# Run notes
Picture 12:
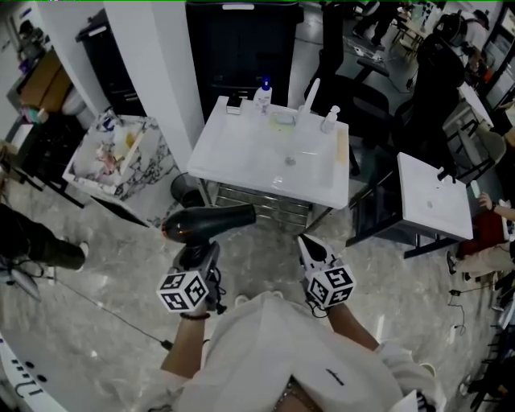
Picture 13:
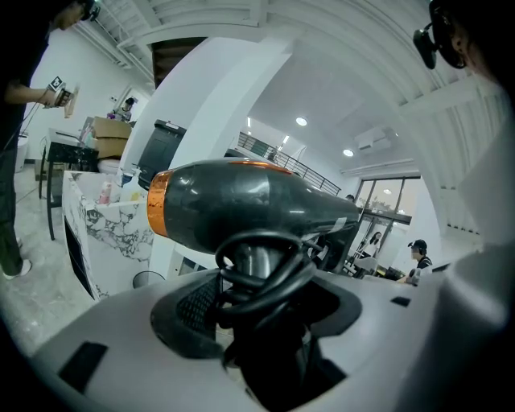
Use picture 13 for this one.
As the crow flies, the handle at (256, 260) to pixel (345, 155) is 26.5 feet.
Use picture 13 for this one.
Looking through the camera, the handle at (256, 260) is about 0.3 feet away.
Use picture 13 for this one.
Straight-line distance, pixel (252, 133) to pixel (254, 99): 20.1 feet.
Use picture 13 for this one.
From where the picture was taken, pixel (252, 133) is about 19.7 feet away.
